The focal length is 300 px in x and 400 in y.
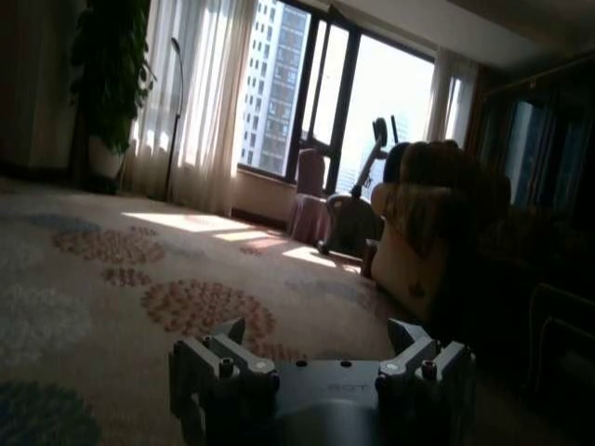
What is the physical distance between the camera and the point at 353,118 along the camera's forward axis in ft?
14.13

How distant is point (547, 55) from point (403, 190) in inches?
114.39

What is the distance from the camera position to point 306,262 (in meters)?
2.68

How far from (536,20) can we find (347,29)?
85.07 inches

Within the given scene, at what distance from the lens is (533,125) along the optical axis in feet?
11.99

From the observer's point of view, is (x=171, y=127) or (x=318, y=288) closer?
(x=318, y=288)

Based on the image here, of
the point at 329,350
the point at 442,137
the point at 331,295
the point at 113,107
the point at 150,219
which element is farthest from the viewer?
the point at 442,137

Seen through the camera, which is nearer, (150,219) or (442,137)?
(150,219)

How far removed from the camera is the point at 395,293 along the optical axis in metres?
2.12

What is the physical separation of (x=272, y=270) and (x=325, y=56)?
2.72 metres

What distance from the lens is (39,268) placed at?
4.079ft

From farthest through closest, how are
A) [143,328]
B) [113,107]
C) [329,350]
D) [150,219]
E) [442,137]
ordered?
1. [442,137]
2. [113,107]
3. [150,219]
4. [329,350]
5. [143,328]

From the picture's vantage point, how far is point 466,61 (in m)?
4.27

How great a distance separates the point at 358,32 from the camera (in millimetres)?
4198

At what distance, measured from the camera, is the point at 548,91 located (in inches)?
130.32

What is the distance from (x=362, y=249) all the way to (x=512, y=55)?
261.6 centimetres

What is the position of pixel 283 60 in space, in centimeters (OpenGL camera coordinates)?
(-24.9, 169.3, -408.6)

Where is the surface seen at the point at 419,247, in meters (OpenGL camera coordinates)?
(0.673, -0.088, -1.711)

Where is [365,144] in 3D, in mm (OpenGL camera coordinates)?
(927, 892, -4342)

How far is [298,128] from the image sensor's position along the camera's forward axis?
418.7 cm

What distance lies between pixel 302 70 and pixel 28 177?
10.263 feet

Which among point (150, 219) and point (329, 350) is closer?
point (329, 350)

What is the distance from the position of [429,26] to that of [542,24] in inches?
45.51
